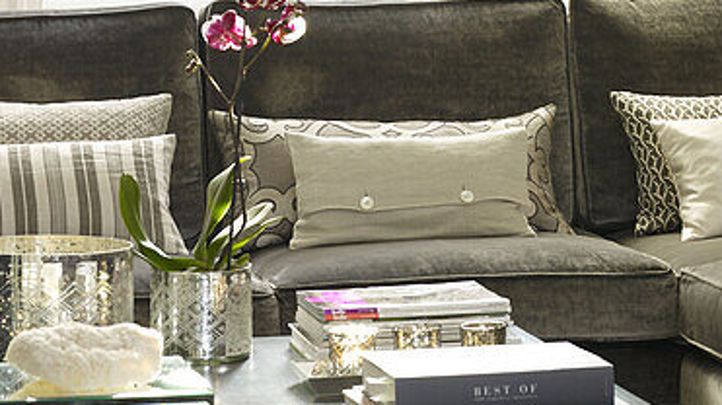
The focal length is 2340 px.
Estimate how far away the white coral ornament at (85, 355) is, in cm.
298.6
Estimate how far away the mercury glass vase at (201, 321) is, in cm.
343.0
